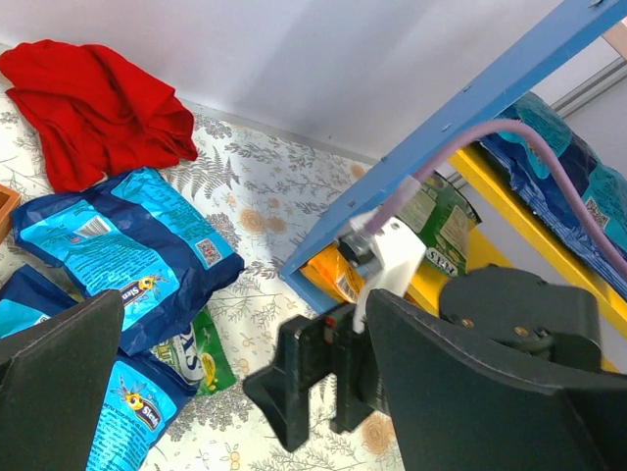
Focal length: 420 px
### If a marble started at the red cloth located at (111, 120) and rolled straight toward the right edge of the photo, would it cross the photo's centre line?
yes

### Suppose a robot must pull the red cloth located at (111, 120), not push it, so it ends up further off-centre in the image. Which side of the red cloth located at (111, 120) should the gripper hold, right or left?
left

